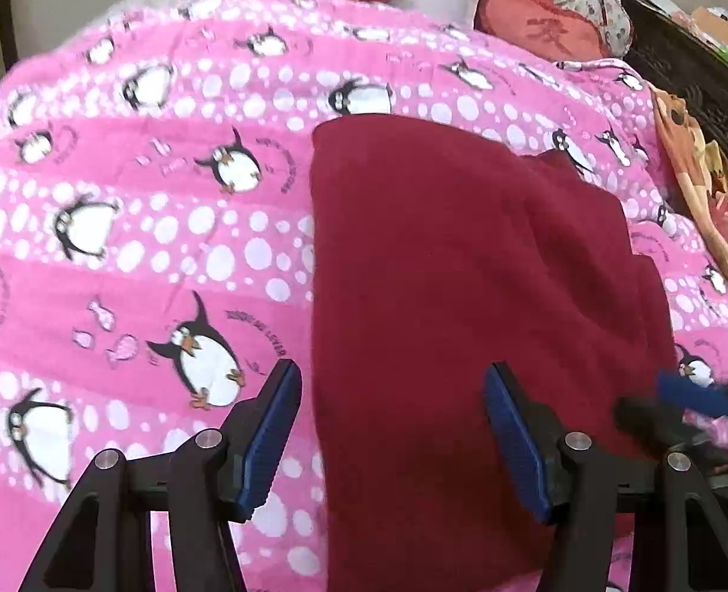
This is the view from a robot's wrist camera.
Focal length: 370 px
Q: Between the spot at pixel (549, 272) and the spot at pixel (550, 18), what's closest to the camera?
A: spot at pixel (549, 272)
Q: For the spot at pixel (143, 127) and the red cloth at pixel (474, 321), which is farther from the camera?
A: spot at pixel (143, 127)
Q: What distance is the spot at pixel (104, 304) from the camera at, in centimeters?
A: 17.1
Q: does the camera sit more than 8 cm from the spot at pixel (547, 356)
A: yes
